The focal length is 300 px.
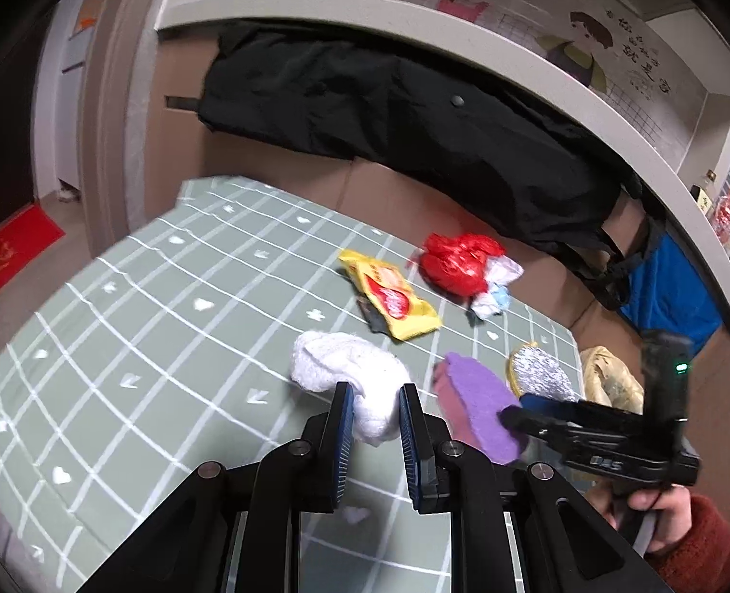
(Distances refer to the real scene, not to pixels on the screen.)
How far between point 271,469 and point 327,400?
0.15 metres

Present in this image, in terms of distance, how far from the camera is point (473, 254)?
1.148 ft

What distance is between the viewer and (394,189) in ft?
1.33

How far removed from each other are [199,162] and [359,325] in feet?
1.52

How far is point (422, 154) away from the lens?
0.35 meters

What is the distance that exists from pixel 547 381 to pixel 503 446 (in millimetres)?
149

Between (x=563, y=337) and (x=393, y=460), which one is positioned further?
(x=563, y=337)

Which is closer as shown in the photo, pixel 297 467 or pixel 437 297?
pixel 297 467

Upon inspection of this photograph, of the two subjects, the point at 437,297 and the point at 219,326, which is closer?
the point at 219,326

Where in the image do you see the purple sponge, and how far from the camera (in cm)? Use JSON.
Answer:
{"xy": [474, 412], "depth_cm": 20.7}

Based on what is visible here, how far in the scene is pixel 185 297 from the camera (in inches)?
9.32

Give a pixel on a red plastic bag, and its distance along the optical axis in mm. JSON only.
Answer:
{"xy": [457, 268], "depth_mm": 334}

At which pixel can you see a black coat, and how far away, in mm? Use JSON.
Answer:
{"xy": [421, 118], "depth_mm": 315}

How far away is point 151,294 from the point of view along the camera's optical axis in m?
0.22

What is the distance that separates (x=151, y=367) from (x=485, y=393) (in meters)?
0.27

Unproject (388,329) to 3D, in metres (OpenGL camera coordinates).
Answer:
(0.023, -0.032, -0.286)

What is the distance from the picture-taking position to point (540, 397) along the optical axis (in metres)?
0.23

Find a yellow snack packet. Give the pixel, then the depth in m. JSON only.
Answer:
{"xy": [392, 301], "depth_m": 0.286}

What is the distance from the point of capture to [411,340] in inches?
11.44

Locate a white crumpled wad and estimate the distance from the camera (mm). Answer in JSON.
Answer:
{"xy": [344, 369], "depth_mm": 125}

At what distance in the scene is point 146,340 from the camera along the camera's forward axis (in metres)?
0.19

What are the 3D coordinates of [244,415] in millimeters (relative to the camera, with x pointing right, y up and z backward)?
(-84, -81, -182)

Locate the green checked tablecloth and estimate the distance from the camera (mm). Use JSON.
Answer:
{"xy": [156, 301], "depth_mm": 221}
